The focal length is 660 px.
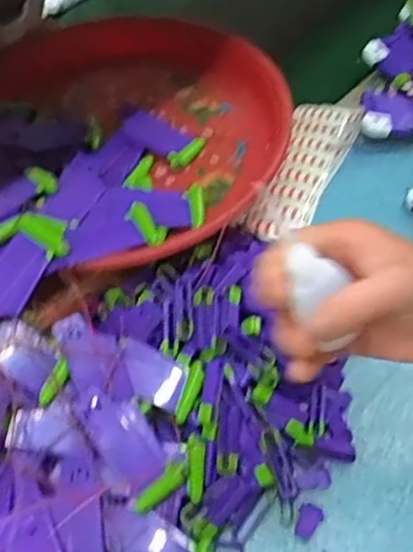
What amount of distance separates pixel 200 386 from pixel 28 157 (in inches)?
10.16

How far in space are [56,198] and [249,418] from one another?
235mm

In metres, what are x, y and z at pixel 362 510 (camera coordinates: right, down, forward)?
(0.110, 0.165, 0.467)

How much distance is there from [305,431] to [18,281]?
9.31 inches

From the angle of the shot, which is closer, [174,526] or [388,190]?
[174,526]

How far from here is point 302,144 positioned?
2.180ft

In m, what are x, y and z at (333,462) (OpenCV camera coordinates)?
(0.093, 0.137, 0.486)

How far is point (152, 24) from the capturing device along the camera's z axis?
0.67 metres

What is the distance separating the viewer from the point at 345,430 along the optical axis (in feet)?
1.62

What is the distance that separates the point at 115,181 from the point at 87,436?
22.5 cm

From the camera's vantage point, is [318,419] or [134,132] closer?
[318,419]

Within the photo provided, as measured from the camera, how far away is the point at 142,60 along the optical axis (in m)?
0.68

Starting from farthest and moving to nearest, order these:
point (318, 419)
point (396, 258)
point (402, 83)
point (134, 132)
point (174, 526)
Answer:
1. point (402, 83)
2. point (134, 132)
3. point (318, 419)
4. point (174, 526)
5. point (396, 258)

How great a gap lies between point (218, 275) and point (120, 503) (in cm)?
18.4

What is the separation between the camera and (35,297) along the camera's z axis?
1.621 ft

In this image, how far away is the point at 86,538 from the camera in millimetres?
442

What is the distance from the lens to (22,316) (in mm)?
503

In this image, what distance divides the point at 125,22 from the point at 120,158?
0.18 m

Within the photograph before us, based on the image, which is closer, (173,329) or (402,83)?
(173,329)

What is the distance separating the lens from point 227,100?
2.075ft

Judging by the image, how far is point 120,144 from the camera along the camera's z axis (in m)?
0.60

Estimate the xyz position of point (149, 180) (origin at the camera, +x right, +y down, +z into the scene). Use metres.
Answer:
(-0.049, -0.083, 0.569)

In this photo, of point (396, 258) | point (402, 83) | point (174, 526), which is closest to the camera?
point (396, 258)
